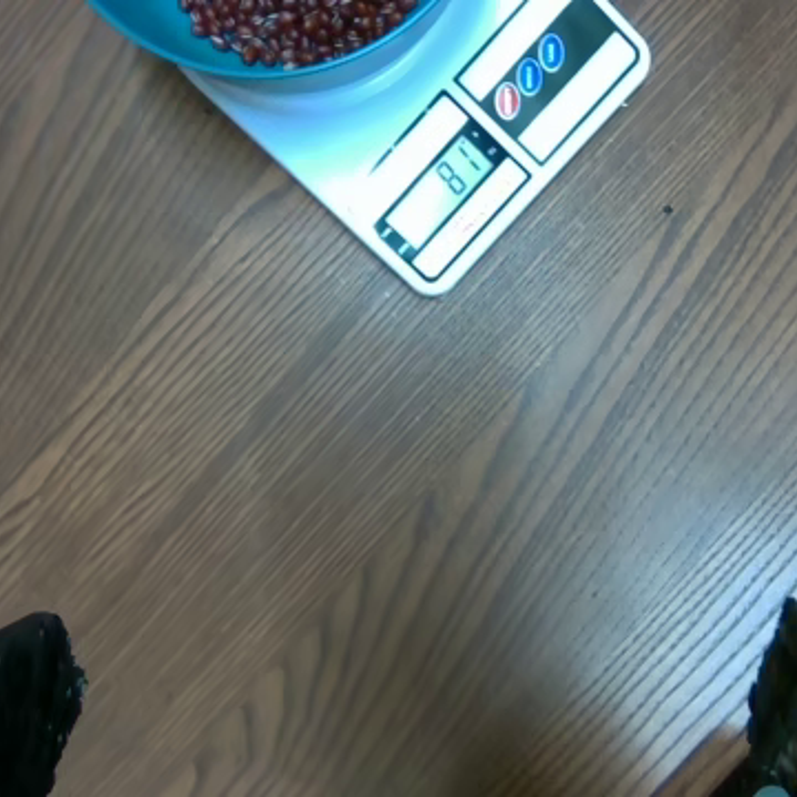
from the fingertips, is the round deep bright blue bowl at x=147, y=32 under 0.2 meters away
no

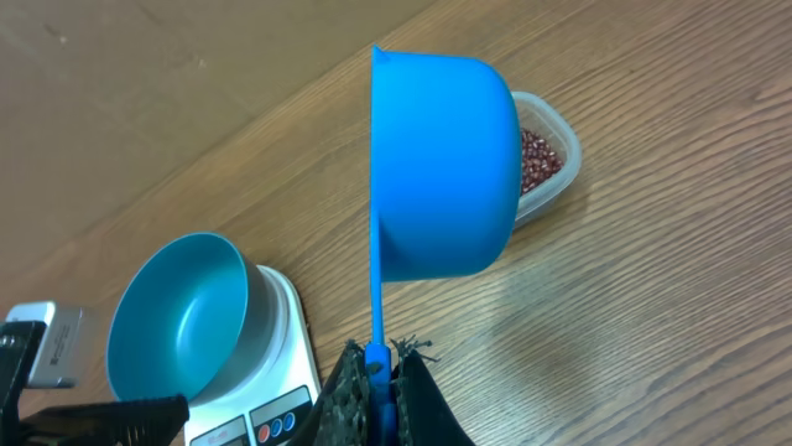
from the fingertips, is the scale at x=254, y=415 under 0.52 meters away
yes

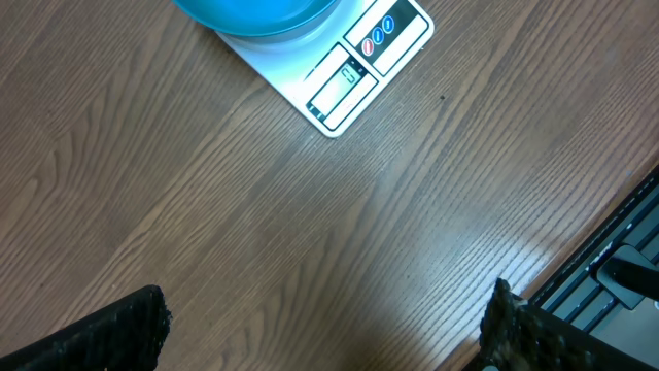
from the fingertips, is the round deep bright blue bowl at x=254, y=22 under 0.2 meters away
no

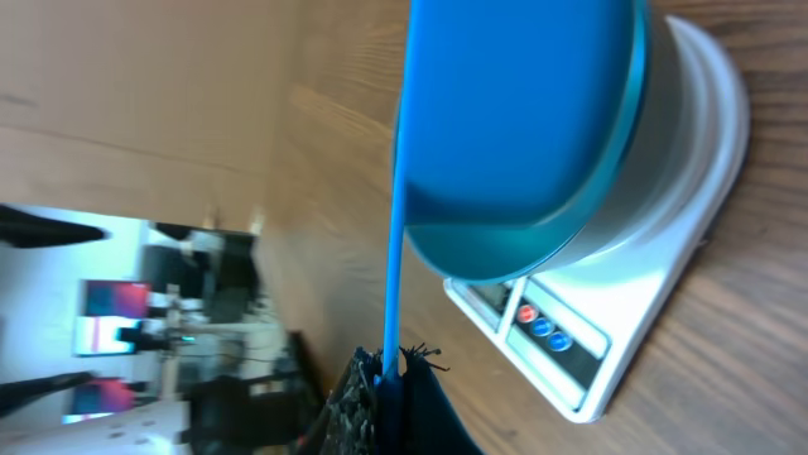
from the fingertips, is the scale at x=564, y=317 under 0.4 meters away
yes

